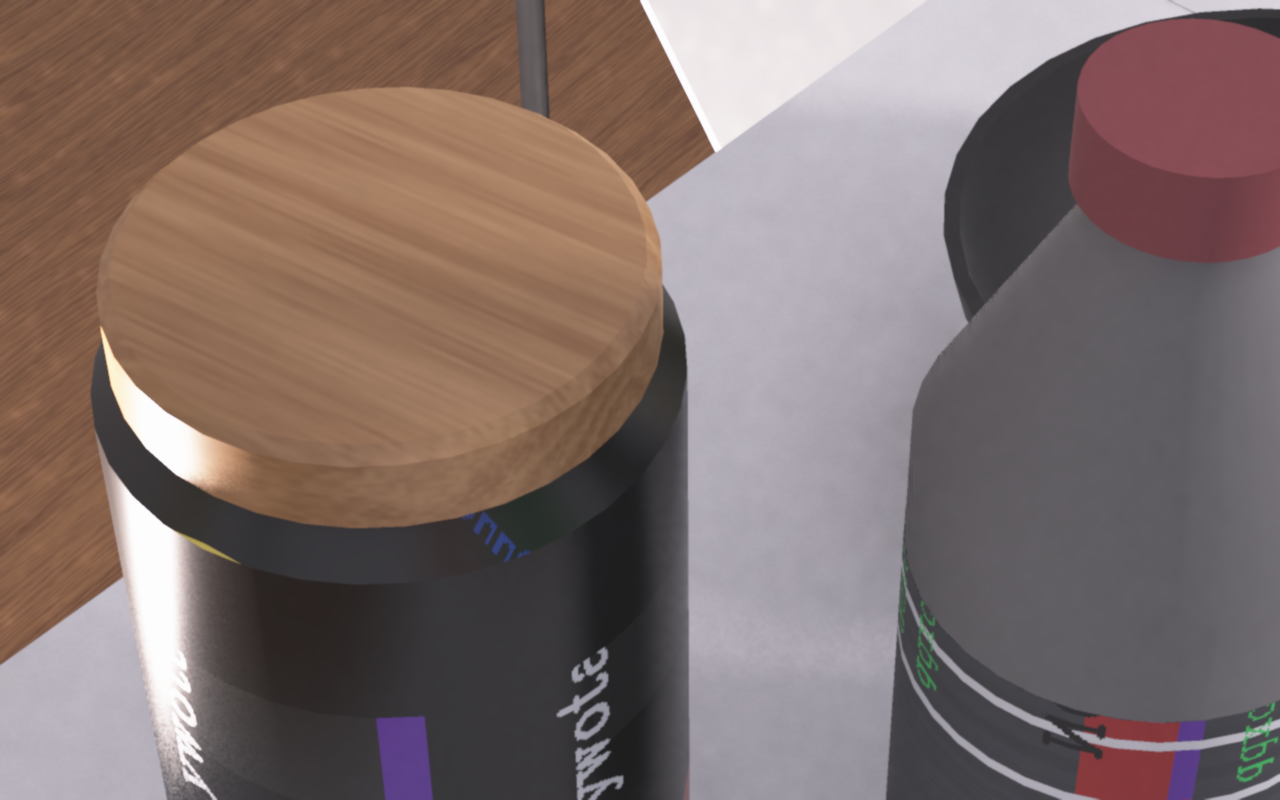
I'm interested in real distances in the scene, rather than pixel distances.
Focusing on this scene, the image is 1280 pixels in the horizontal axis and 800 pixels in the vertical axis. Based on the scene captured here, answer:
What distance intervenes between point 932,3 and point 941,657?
30.8 centimetres

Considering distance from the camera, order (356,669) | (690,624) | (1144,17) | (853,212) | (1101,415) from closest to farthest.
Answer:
1. (1101,415)
2. (356,669)
3. (690,624)
4. (853,212)
5. (1144,17)

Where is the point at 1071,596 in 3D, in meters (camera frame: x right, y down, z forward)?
(0.054, 0.024, 0.381)

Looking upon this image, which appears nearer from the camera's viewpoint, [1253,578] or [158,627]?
[1253,578]

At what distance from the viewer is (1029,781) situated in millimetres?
407

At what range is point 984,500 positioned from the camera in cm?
38.6

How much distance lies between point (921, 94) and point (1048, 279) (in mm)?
291

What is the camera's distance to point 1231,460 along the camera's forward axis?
0.37 m

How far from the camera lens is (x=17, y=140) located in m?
2.79

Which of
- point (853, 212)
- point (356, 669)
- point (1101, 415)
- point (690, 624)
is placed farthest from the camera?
point (853, 212)

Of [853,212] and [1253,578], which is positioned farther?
[853,212]

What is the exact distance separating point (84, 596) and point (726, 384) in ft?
6.06

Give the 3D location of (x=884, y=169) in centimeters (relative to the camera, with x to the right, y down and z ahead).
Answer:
(5.2, -4.9, 64.7)

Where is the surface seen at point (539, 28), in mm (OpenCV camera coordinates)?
(-36, -133, 1093)

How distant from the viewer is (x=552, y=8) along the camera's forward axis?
2.92m

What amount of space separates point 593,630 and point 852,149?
0.26 metres

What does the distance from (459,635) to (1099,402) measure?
0.09 metres

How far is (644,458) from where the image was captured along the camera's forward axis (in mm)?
403

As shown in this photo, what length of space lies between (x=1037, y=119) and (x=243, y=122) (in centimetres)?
21.5

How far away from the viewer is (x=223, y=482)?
38.8cm

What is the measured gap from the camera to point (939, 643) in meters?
0.41

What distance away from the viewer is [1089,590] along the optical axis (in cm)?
37.9
